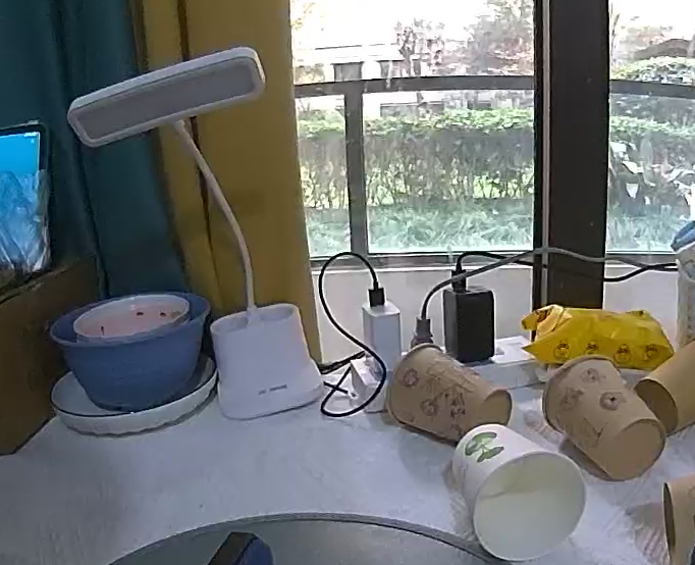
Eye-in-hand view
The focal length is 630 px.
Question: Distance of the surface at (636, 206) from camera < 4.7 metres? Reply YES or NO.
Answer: YES

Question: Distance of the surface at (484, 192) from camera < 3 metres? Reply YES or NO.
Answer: YES

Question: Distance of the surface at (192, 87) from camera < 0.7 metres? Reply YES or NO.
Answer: YES

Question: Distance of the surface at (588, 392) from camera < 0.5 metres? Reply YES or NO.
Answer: YES

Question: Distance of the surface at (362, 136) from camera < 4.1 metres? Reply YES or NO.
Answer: YES

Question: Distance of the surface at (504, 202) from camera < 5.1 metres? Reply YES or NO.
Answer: YES

